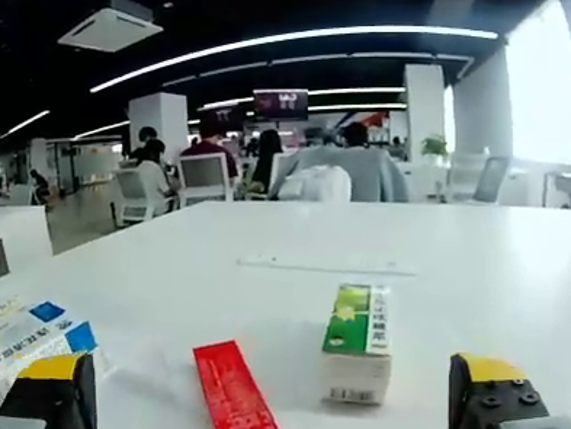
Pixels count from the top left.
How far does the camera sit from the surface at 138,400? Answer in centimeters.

20.3 centimeters.

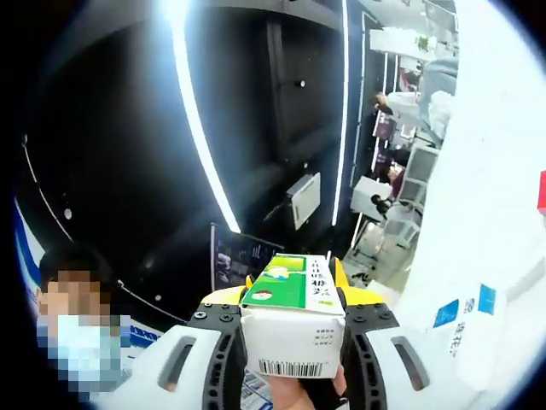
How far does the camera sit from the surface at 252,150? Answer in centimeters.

255.3 centimeters.

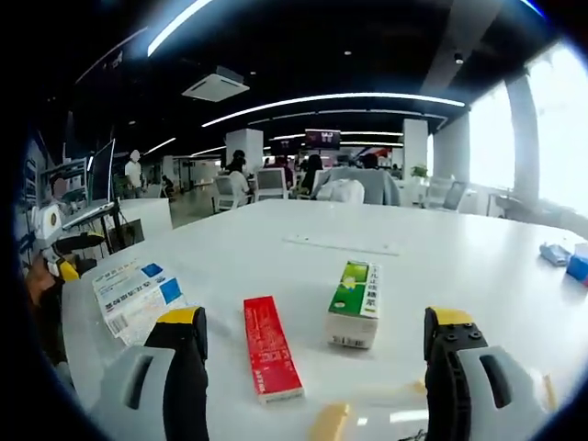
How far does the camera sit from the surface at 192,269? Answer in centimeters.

34.3 centimeters.

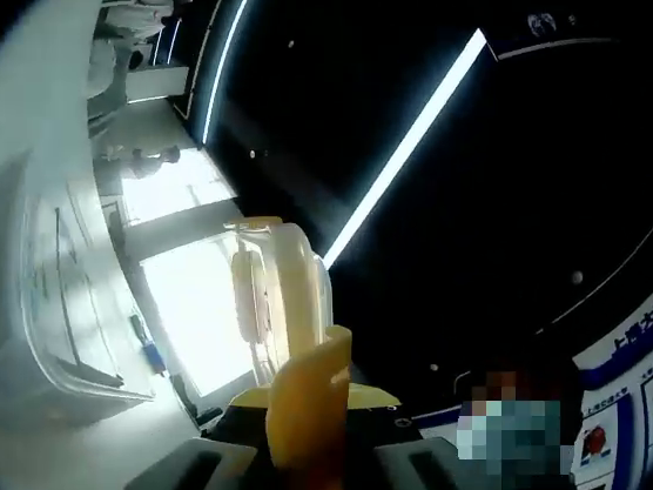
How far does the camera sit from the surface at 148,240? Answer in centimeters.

275.0 centimeters.

